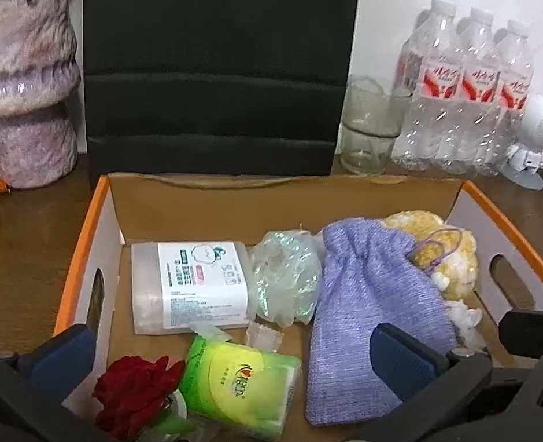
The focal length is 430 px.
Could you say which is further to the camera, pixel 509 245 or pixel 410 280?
pixel 509 245

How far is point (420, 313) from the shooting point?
253 millimetres

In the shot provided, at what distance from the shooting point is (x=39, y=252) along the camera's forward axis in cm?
34.5

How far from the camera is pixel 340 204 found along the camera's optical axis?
1.234 ft

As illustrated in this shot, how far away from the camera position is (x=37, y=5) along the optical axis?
32.4cm

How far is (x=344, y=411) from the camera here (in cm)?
24.2

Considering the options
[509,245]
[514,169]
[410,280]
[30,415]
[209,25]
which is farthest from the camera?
[514,169]

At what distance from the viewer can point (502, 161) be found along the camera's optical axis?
1.900 feet

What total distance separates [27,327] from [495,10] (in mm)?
652

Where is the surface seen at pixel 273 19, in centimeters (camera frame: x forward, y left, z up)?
(36.6, -0.5, 18.4)

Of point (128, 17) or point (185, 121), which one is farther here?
point (185, 121)

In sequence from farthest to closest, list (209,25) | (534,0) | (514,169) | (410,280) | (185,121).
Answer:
(514,169) > (534,0) > (185,121) > (209,25) > (410,280)

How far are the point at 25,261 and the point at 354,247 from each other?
275mm

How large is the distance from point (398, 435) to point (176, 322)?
0.224m

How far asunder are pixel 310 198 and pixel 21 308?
0.255 m

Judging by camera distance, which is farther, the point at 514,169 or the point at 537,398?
the point at 514,169

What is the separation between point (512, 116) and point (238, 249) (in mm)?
453

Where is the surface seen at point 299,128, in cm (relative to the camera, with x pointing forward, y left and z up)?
(43.1, -2.9, 9.3)

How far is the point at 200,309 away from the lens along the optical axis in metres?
0.273

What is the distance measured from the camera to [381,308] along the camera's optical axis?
0.902 feet

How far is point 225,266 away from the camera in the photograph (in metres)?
0.294

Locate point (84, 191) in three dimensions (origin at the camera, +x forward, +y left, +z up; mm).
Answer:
(435, 202, 32)

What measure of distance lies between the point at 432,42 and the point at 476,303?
31.4 centimetres
